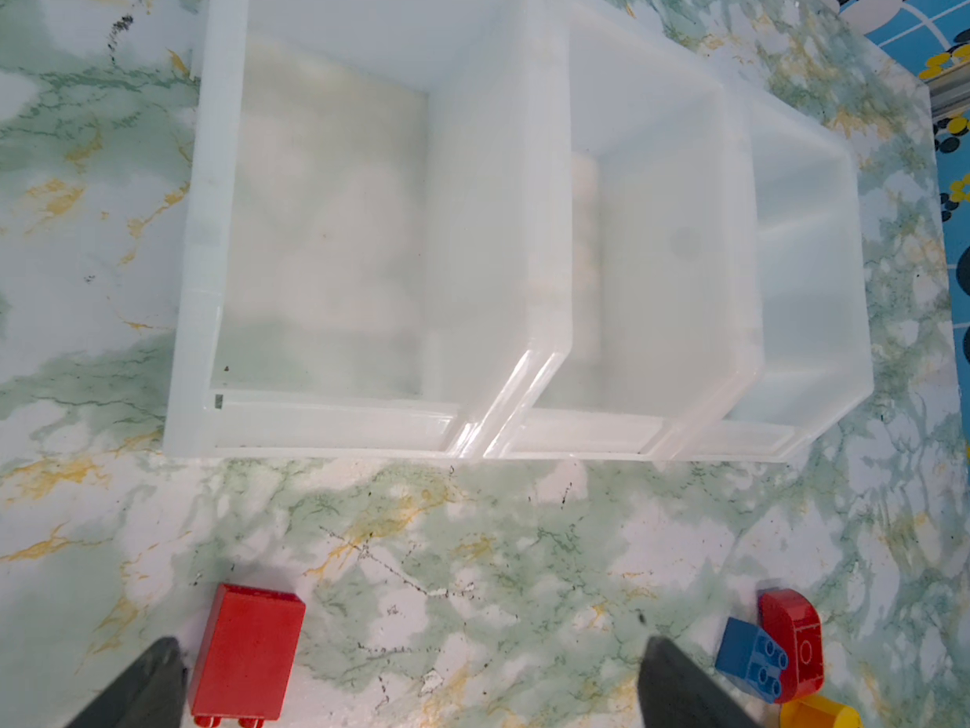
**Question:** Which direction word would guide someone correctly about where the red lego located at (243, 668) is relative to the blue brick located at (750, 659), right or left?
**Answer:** Left.

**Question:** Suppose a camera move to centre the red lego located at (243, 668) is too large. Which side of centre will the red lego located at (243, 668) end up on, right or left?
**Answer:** Right.

